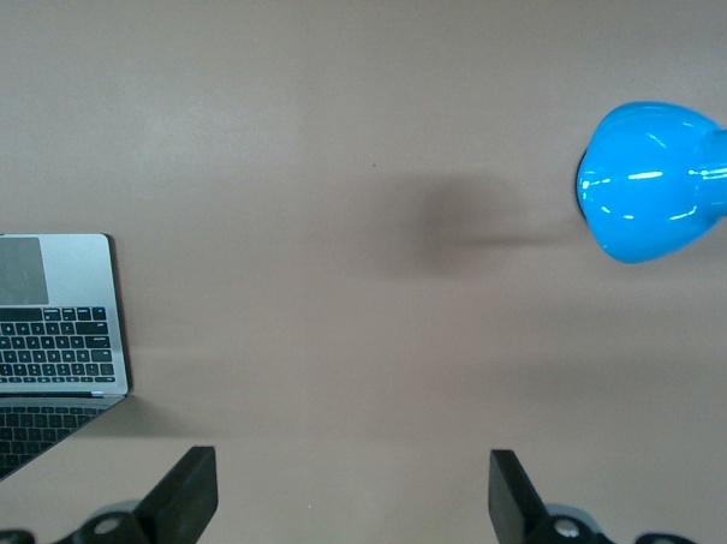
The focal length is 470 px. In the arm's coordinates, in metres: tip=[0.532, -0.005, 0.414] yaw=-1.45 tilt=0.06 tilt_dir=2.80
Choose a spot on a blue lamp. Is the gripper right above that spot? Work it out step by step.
Blue lamp: pixel (663, 173)
Going straight down, the gripper lands at: (385, 279)
Offset right in the image ~ 0.189 m
Offset up in the image ~ 0.107 m
Image right, in the arm's axes = (cos(yaw), sin(yaw)) = (cos(-1.45), sin(-1.45)) = (0.121, -0.993)
Image up, in the arm's axes = (-sin(yaw), cos(yaw)) = (0.993, 0.121)
Move = offset right * image right + offset up * image up = 0.189 * (0.121, -0.993) + 0.107 * (0.993, 0.121) = (0.129, -0.175) m
Goal = tip + move = (0.532, -0.005) + (0.129, -0.175) = (0.661, -0.180) m
Length of the move = sqrt(0.129**2 + (-0.175)**2) = 0.217 m
Lined up (within 0.02 m)? 0.217 >= 0.02, so no
